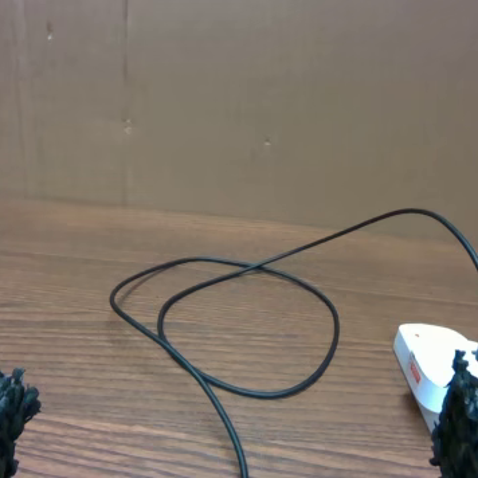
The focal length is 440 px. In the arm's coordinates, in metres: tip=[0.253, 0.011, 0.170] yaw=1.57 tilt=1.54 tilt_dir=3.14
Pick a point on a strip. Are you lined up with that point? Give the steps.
Strip: pixel (434, 364)
Going straight down, the gripper lands: below the image
Error right in the image ≈ 0.152 m
Error up in the image ≈ 0.164 m
Image right, in the arm's axes = (cos(yaw), sin(yaw)) = (cos(1.57), sin(1.57)) = (0.001, 1.000)
Image up, in the arm's axes = (-sin(yaw), cos(yaw)) = (-1.000, 0.001)
Move = error right · image right + error up · image up = 0.152 · (0.001, 1.000) + 0.164 · (-1.000, 0.001) = (-0.164, 0.152) m
Target = tip + move = (0.253, 0.011) + (-0.164, 0.152) = (0.089, 0.163) m
Distance to move = √((-0.164)² + 0.152²) = 0.224 m
Lined up (within 0.02 m)? 0.224 ≥ 0.02, so no
